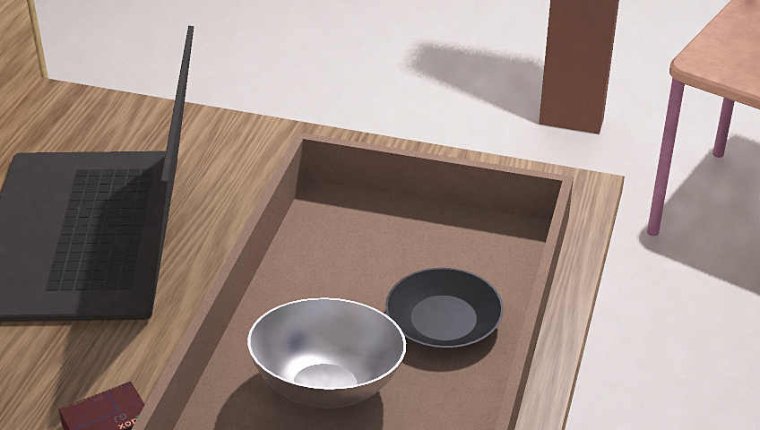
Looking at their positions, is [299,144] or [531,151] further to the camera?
[531,151]

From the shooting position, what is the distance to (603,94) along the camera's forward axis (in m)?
3.338

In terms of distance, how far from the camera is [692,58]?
2843mm

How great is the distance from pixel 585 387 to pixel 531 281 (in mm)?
1023

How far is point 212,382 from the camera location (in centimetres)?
160.7

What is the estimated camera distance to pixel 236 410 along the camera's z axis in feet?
5.152

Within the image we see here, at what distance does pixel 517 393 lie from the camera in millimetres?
1506

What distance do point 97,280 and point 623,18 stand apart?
2493 millimetres

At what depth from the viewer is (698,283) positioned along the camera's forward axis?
9.728ft

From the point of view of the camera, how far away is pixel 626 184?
3.249m

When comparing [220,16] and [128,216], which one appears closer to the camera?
[128,216]

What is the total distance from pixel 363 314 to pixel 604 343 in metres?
1.297

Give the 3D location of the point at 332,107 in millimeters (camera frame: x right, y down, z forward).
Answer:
(-128, -286, 3511)

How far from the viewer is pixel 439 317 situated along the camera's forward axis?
1.691 metres

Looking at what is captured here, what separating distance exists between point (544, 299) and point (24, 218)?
0.734m

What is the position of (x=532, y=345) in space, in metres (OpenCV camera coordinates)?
(0.187, 0.159, 1.607)

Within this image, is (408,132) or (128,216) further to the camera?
(408,132)
